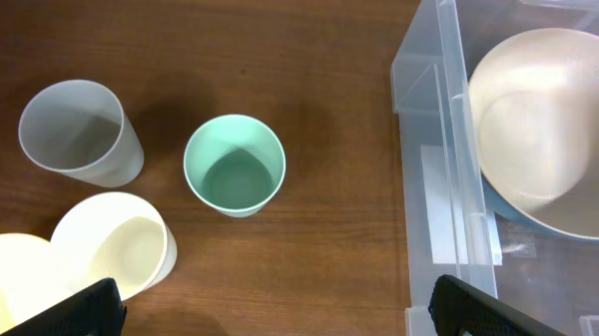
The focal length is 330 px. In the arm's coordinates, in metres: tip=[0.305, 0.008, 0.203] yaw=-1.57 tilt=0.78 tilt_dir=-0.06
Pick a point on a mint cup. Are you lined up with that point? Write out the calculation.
Mint cup: pixel (234, 154)
Where the gripper would land, going straight down: (264, 290)
Gap right in the image ≈ -0.032 m
Gap up in the image ≈ 0.126 m
Image right, in the arm's axes = (cos(yaw), sin(yaw)) = (cos(-1.57), sin(-1.57)) = (0.001, -1.000)
Image up, in the arm's axes = (-sin(yaw), cos(yaw)) = (1.000, 0.001)
Move = gap right × image right + gap up × image up = -0.032 × (0.001, -1.000) + 0.126 × (1.000, 0.001) = (0.126, 0.032) m
Goal = tip + move = (0.305, 0.008) + (0.126, 0.032) = (0.431, 0.040) m
Length of the move = √(0.126² + 0.032²) = 0.130 m
Lined up (within 0.02 m)? 0.130 ≥ 0.02, so no
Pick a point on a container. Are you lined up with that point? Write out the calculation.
Container: pixel (533, 268)
Where the gripper would land, going straight down: (264, 290)
Gap right in the image ≈ 0.268 m
Gap up in the image ≈ 0.022 m
Image right, in the arm's axes = (cos(yaw), sin(yaw)) = (cos(-1.57), sin(-1.57)) = (0.001, -1.000)
Image up, in the arm's axes = (-sin(yaw), cos(yaw)) = (1.000, 0.001)
Move = gap right × image right + gap up × image up = 0.268 × (0.001, -1.000) + 0.022 × (1.000, 0.001) = (0.022, -0.268) m
Goal = tip + move = (0.305, 0.008) + (0.022, -0.268) = (0.327, -0.260) m
Length of the move = √(0.022² + (-0.268)²) = 0.269 m
Lined up (within 0.02 m)? 0.269 ≥ 0.02, so no
